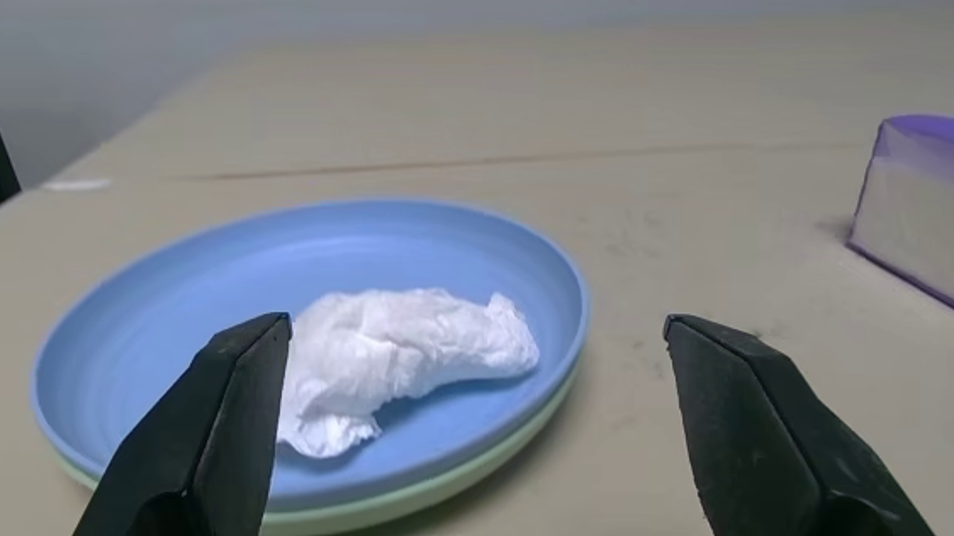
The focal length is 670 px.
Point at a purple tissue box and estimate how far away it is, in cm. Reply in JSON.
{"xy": [915, 209], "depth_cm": 28.2}
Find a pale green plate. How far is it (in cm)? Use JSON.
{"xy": [372, 511], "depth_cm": 17.2}
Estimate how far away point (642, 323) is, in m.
0.278
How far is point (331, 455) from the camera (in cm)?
19.3
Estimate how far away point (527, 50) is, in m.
0.845
